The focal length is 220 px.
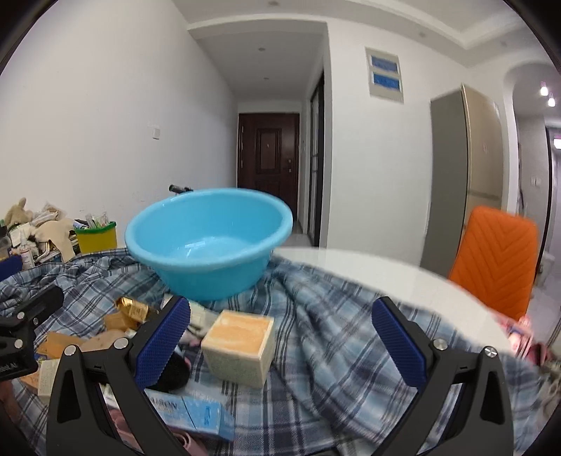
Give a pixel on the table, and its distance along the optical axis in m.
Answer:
(368, 267), 0.494 m

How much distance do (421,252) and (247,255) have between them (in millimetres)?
1955

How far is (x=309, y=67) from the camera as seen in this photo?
2.181 m

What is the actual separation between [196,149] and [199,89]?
0.695 meters

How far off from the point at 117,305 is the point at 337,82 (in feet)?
5.892

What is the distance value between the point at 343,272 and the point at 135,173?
1.265 metres

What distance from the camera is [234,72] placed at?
237.7 cm

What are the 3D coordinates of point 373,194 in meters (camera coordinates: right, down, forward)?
(0.734, -0.322, 1.553)

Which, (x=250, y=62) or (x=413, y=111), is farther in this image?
(x=250, y=62)

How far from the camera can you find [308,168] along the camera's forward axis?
328.7 centimetres

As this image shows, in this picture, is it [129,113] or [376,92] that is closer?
[129,113]

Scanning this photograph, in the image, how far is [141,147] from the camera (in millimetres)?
1076

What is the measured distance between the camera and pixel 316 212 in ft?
9.090

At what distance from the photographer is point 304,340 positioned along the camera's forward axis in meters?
0.223

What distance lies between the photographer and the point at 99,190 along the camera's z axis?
29.93 inches

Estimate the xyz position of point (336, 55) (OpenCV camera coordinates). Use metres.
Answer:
(0.450, -1.433, 1.229)

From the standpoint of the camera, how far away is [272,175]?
4136 millimetres

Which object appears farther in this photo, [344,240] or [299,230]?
[299,230]
